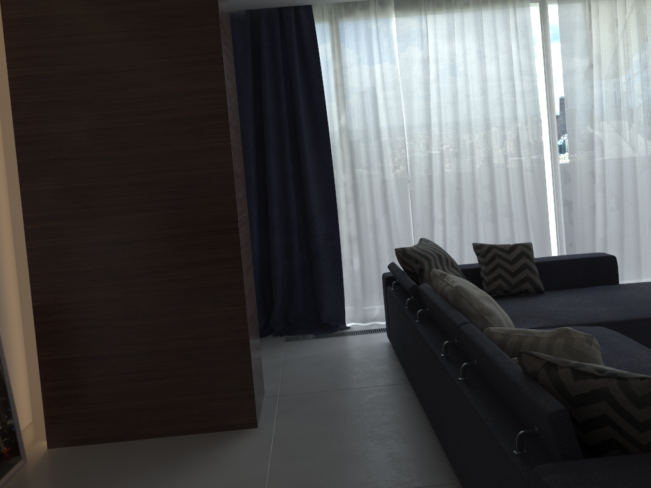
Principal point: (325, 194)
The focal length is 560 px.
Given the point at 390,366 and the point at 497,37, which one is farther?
the point at 497,37

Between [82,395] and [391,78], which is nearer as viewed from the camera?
[82,395]

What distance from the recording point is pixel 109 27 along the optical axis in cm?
273

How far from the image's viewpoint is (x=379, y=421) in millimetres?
2764

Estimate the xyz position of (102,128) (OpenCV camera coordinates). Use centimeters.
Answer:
(-109, -32, 274)

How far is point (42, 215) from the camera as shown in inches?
108

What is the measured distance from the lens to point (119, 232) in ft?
9.05

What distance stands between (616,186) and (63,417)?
4.18 m

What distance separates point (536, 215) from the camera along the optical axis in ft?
15.0

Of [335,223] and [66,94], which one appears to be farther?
[335,223]

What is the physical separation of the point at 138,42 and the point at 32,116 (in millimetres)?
629

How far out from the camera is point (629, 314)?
10.3ft

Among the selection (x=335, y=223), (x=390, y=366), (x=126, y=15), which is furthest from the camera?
(x=335, y=223)

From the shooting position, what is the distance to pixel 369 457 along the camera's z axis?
7.97 feet

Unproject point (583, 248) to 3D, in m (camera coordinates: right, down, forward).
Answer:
(2.08, 0.44, 4.54)

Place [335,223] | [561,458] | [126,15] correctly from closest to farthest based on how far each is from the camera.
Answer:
[561,458] < [126,15] < [335,223]

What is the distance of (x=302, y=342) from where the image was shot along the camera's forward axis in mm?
4207

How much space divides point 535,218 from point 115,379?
3.35 metres

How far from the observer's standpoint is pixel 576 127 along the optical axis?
4496 millimetres

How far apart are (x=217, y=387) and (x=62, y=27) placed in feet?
6.30

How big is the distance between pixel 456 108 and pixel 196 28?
2.40m

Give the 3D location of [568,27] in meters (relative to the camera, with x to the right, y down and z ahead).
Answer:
(1.93, -1.32, 4.46)

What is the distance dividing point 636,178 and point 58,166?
4188 mm
